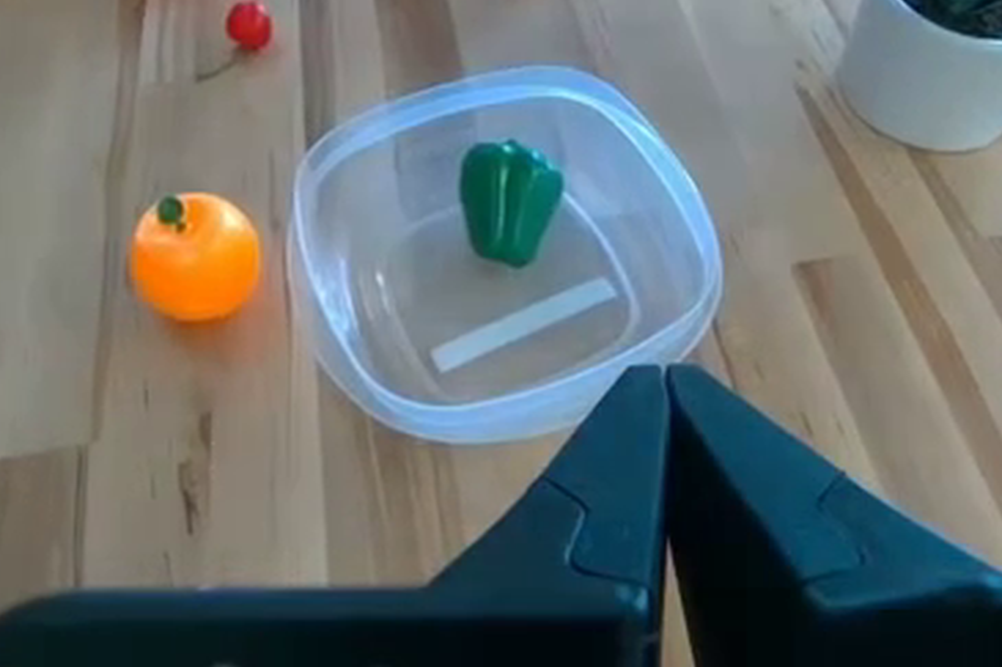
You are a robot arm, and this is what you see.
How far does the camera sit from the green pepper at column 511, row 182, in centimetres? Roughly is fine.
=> 40 centimetres
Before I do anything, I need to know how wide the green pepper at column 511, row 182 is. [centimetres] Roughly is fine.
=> 4 centimetres
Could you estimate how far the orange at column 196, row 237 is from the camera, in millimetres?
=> 372 millimetres
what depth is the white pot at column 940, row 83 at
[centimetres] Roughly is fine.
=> 45 centimetres
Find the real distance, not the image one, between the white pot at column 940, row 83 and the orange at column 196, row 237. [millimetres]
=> 362 millimetres
